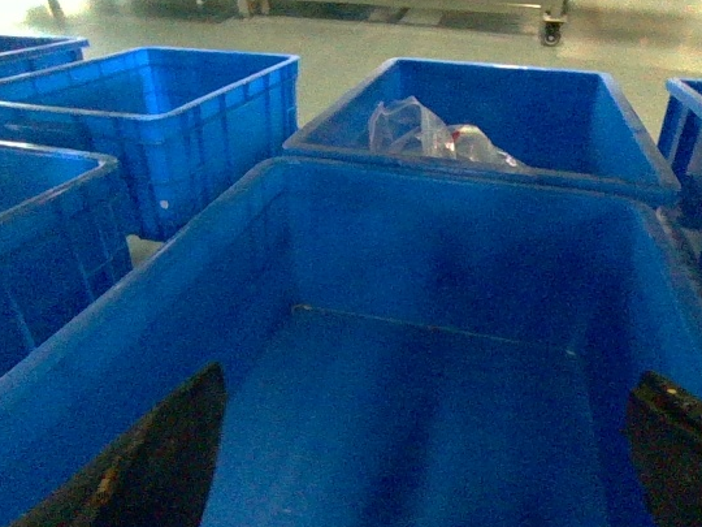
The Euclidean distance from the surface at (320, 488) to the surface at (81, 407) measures 17.6 centimeters.
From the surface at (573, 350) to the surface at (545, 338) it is 2.7 centimeters.
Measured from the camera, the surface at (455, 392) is 44.1 centimeters away.
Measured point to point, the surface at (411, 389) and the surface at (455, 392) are 3.8 centimeters apart.
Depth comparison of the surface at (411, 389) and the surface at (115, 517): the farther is the surface at (411, 389).
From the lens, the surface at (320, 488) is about 37.1 centimeters away.
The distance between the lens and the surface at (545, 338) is 47.2 centimeters.
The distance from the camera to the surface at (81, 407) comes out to 26.9 centimeters.
